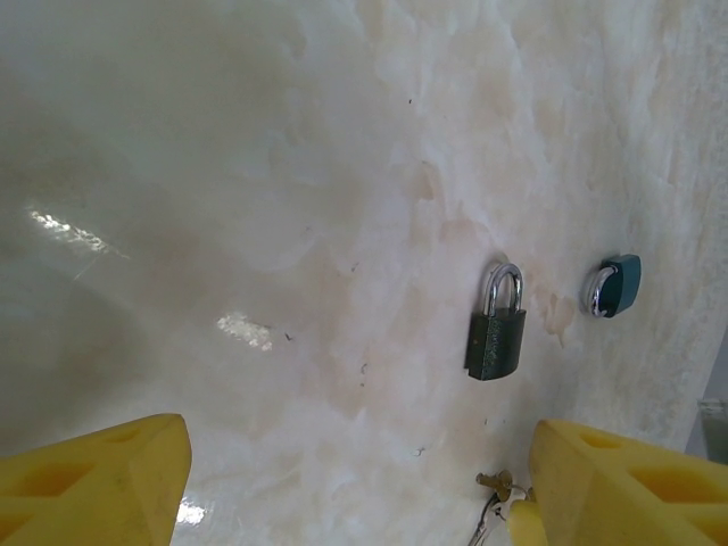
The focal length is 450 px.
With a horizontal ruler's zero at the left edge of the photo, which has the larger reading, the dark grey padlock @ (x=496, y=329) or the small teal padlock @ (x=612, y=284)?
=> the small teal padlock
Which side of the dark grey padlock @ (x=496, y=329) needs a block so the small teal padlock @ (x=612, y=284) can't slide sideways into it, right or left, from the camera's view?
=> right
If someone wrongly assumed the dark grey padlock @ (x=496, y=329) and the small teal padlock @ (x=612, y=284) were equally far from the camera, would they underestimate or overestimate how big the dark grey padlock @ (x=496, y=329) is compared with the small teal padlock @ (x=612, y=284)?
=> overestimate
